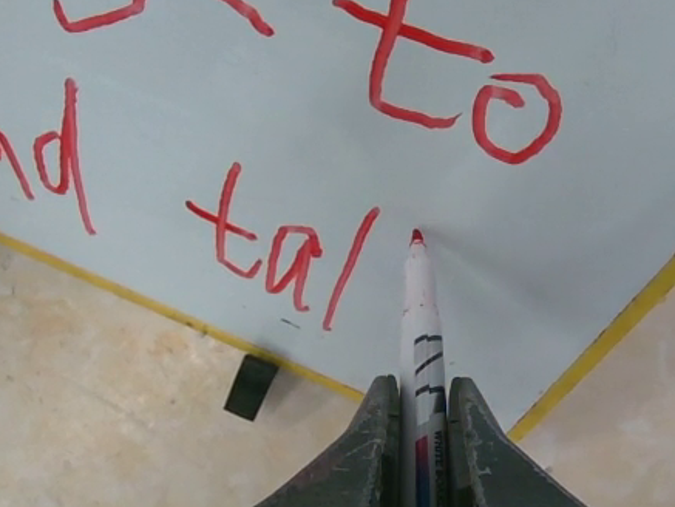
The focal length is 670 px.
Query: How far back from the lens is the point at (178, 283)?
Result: Somewhere near 25.3 centimetres.
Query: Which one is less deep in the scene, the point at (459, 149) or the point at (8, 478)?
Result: It's the point at (459, 149).
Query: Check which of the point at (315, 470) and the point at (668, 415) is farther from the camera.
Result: The point at (668, 415).
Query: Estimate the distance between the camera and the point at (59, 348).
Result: 29.2 centimetres, roughly.
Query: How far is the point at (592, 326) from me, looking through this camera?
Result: Estimated at 18.8 centimetres.
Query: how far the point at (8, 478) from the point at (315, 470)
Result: I'd say 24.5 centimetres.
